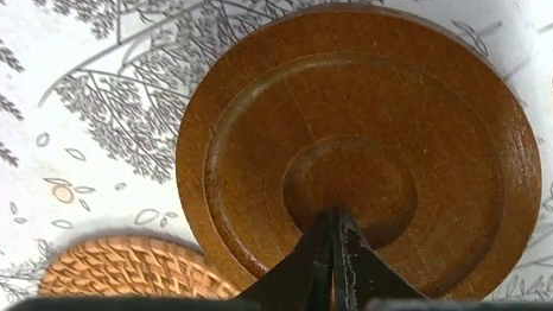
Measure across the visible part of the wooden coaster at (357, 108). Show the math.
True span ≈ 10.6 cm
Edges: (178, 140), (539, 158)
Span in pixels = √((539 − 178)² + (158 − 140)²) = 361 px
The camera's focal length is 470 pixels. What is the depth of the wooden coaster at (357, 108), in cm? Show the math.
Depth = focal length × true span / span in pixels = 470 × 10.6 / 361 = 13.8 cm
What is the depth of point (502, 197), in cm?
13.6
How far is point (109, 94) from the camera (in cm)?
14.8
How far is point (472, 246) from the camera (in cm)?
14.3
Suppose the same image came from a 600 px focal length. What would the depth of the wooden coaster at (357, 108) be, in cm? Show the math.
Depth = focal length × true span / span in pixels = 600 × 10.6 / 361 = 17.6 cm
